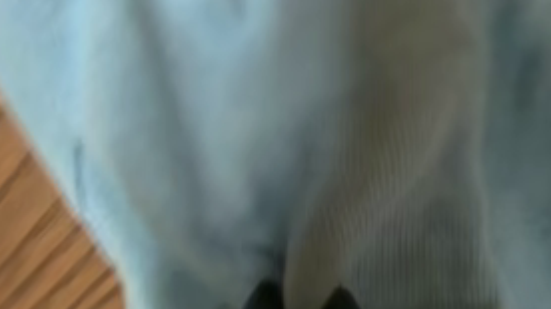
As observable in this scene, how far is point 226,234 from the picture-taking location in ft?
0.366

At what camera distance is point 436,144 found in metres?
0.102

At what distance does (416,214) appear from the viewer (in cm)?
10.3

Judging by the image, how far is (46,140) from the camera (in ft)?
0.394

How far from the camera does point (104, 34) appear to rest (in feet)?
0.348

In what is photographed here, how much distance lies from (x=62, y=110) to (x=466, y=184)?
70 mm

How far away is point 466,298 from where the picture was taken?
0.106m

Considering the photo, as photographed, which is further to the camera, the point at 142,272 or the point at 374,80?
the point at 142,272

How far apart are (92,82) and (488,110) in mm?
66

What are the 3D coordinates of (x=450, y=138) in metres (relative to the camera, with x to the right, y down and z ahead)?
(0.028, -0.003, 0.102)

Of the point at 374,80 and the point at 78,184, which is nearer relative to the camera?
the point at 374,80

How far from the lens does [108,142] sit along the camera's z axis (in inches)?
4.38

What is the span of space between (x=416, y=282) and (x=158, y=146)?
0.047m

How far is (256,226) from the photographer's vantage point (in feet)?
0.358

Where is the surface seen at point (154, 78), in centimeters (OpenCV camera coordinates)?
(-2.0, -1.3, 10.7)

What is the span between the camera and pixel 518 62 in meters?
0.102

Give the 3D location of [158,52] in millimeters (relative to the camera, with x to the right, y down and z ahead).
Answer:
(-19, -17, 105)

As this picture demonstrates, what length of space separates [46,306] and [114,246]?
25 millimetres

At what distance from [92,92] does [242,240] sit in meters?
0.035

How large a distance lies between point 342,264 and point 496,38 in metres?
0.043
